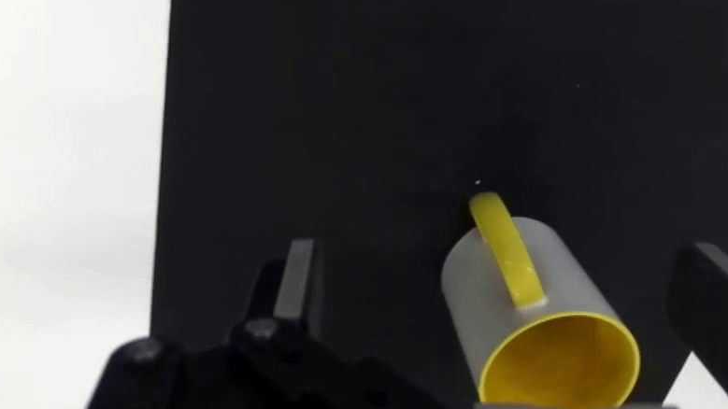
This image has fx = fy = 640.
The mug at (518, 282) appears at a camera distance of 0.305 m.
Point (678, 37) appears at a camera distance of 0.342 m.
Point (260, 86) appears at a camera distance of 0.335 m.
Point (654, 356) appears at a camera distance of 0.456 m.
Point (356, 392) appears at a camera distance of 0.094 m.
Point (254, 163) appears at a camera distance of 0.356 m.
